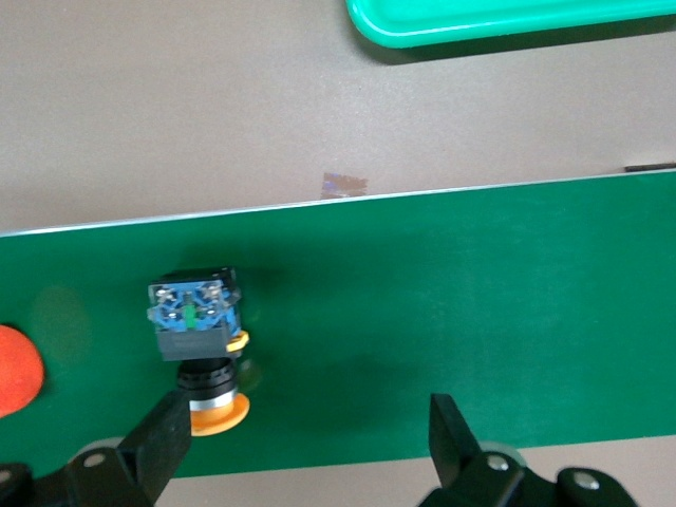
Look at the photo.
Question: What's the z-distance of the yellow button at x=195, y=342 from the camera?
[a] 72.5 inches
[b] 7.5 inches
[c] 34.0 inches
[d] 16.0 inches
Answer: b

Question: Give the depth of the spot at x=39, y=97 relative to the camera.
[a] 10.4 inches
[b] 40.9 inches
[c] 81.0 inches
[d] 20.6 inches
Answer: a

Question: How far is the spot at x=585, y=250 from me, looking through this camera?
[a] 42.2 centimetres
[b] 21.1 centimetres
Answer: b

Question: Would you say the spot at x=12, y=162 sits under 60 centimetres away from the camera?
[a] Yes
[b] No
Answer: a

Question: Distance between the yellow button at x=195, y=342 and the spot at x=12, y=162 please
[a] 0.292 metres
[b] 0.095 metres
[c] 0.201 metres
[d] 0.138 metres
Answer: c

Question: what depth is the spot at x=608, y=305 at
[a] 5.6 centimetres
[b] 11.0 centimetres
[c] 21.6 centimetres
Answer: c

